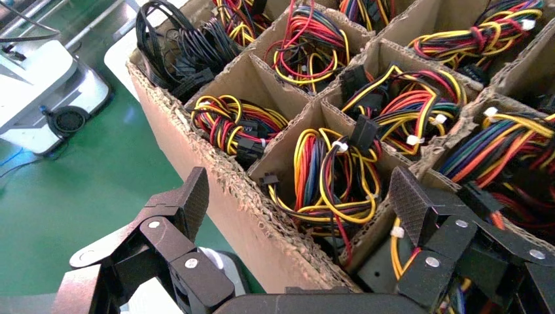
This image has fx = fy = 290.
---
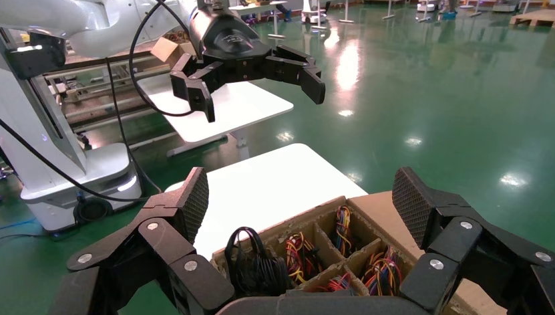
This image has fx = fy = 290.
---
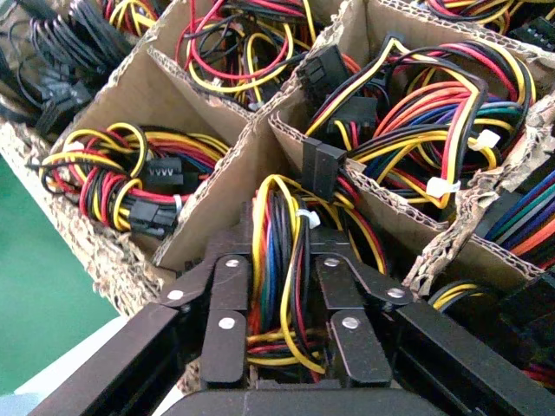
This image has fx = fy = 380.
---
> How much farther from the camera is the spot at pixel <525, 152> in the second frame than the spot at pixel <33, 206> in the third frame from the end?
21.2 inches
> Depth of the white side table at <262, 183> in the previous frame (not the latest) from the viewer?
37.9 inches
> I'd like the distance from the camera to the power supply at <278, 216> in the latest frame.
5.2 inches
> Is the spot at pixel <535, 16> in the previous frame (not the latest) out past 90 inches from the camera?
yes
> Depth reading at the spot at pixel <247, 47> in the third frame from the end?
10.9 inches
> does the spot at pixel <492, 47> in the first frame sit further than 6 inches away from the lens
yes
